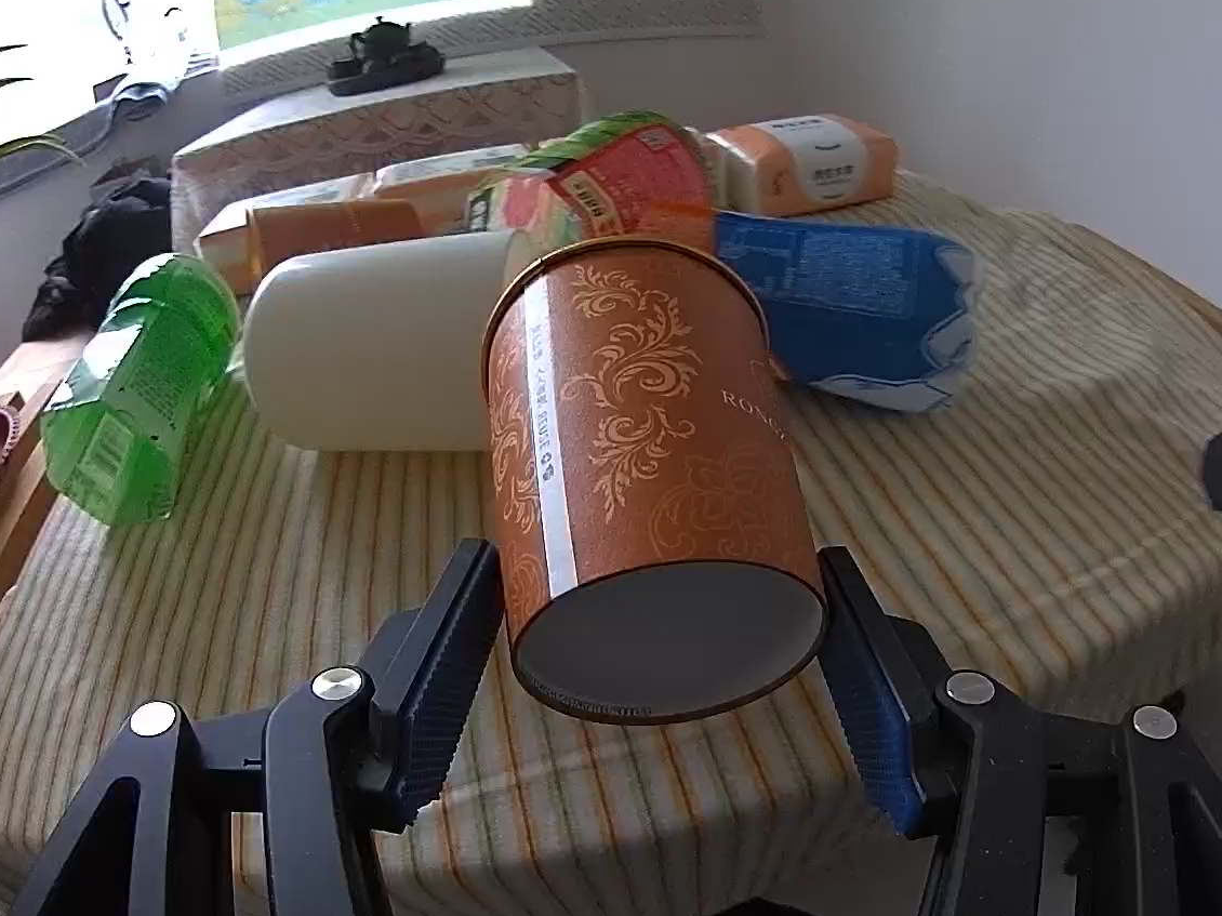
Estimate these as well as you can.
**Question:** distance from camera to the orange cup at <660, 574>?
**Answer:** 0.09 m

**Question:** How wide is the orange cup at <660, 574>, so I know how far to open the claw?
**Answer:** 0.05 m

